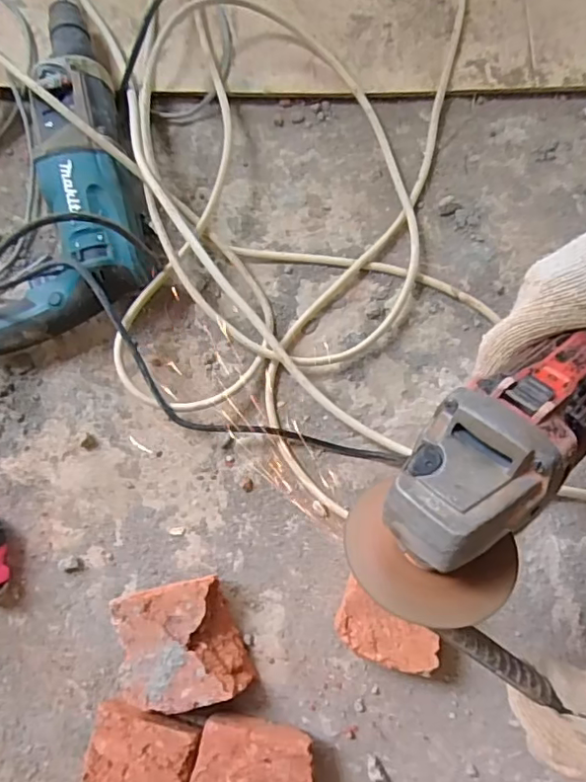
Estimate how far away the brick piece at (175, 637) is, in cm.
53.6
